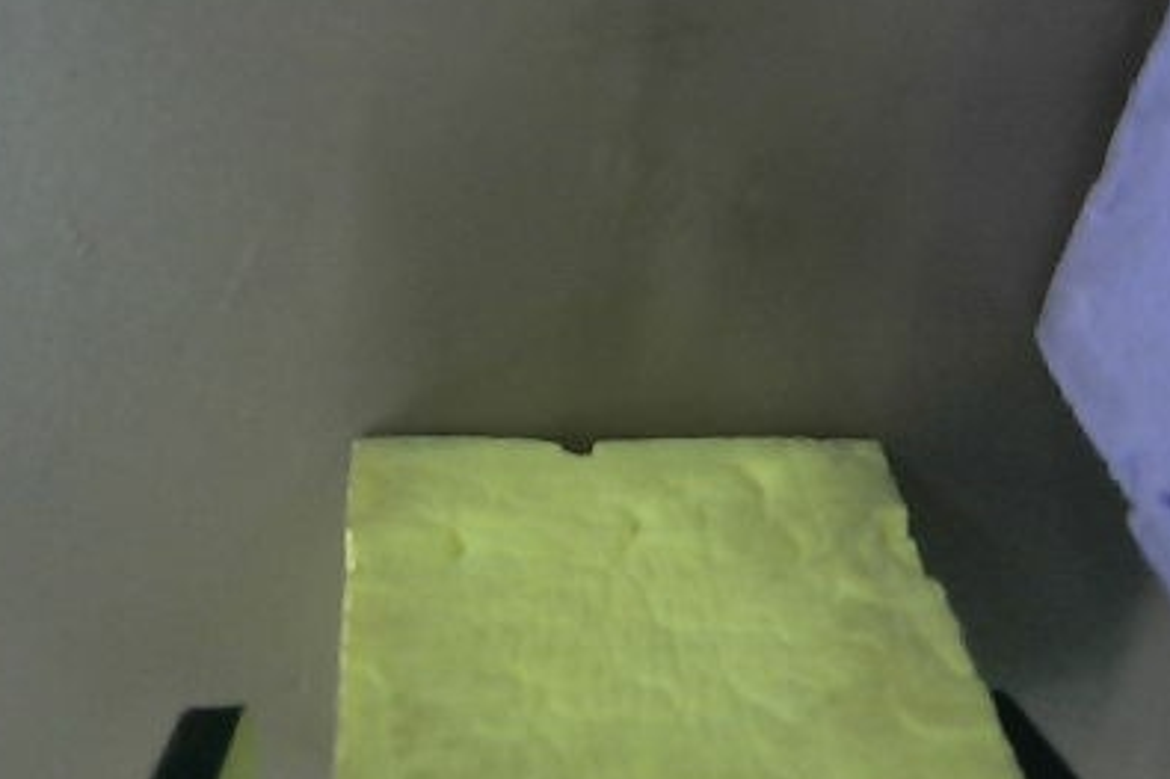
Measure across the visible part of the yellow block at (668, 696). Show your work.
True span ≈ 6.1 cm
Edge pixels: (342, 696), (984, 696)
Span in pixels = 984 - 342 = 642 px
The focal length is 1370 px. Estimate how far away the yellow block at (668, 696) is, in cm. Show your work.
Depth = focal length * true span / span in pixels = 1370 * 6.1 / 642 = 13.0 cm
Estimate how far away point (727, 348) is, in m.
0.158
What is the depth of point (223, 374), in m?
0.158
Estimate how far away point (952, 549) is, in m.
0.174
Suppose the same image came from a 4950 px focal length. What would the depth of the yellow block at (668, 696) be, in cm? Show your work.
Depth = focal length * true span / span in pixels = 4950 * 6.1 / 642 = 47.0 cm
